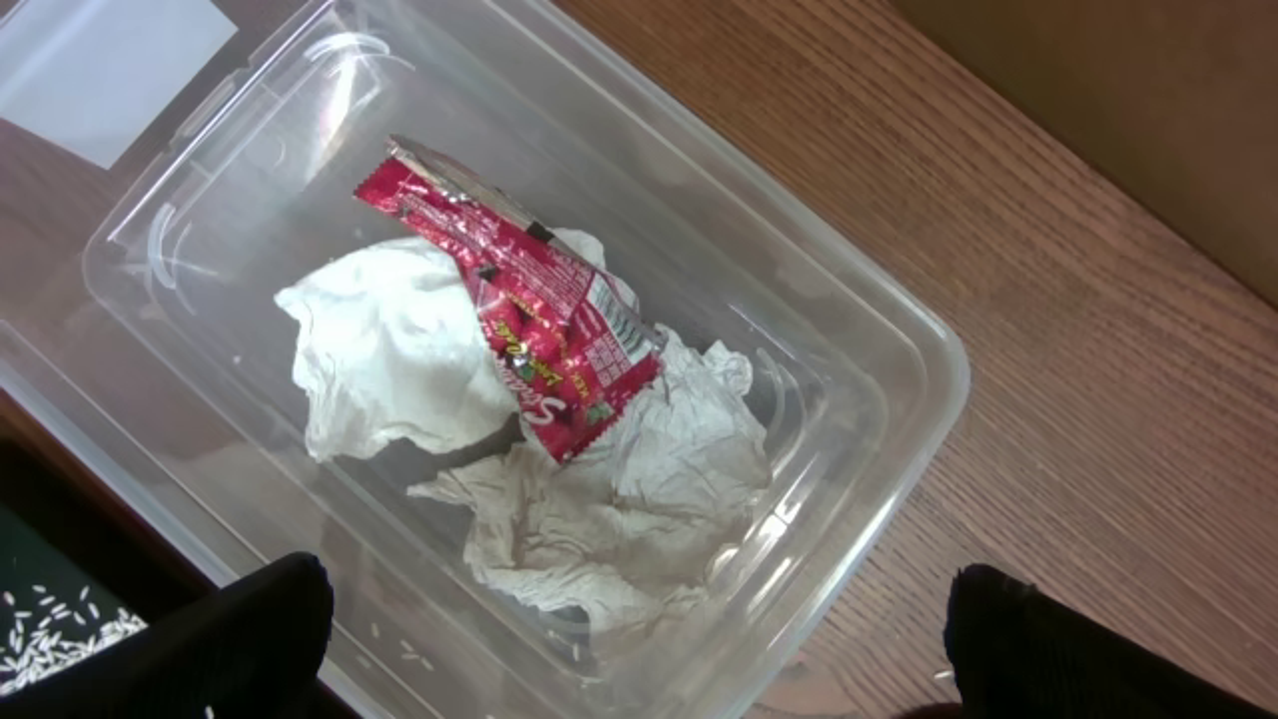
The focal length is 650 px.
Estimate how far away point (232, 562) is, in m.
0.278
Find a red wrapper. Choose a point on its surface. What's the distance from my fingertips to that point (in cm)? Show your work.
Where the fingertips would meet: pixel (634, 591), depth ≈ 9.5 cm
Red wrapper: pixel (570, 340), depth ≈ 24.9 cm
Ahead = object depth - fingertip depth = 24.9 - 9.5 = 15.4 cm
Right of the fingertips ≈ -2.6 cm
Down from the fingertips ≈ -4.2 cm
Distance = sqrt(ahead^2 + right^2 + down^2) = sqrt(15.4^2 + (-2.6)^2 + (-4.2)^2) = 16.2 cm
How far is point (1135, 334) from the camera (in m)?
0.288
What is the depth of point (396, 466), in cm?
28.0
